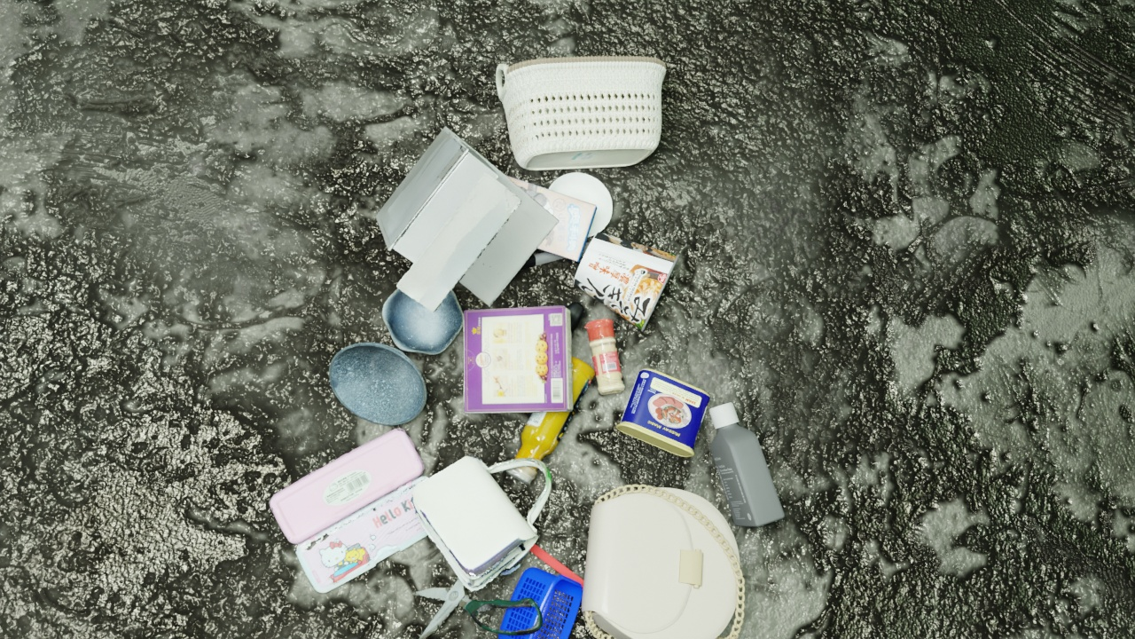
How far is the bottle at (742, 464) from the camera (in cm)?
117.0
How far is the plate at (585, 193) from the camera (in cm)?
124.0
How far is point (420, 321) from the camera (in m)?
1.119
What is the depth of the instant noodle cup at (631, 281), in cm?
118.8
